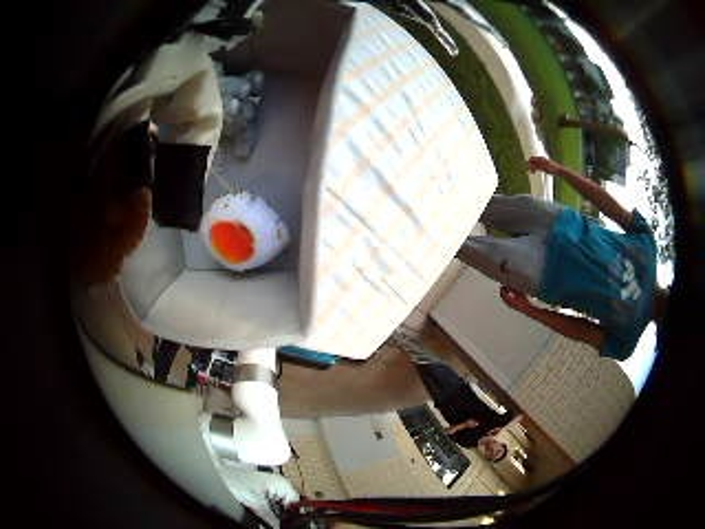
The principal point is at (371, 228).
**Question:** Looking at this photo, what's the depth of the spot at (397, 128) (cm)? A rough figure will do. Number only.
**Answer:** 27

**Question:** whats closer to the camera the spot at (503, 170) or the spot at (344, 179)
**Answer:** spot at (344, 179)

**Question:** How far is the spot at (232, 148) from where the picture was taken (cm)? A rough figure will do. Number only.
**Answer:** 17

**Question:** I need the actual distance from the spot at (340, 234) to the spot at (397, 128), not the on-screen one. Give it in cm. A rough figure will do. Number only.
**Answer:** 22

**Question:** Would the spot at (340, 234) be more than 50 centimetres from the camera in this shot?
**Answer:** no

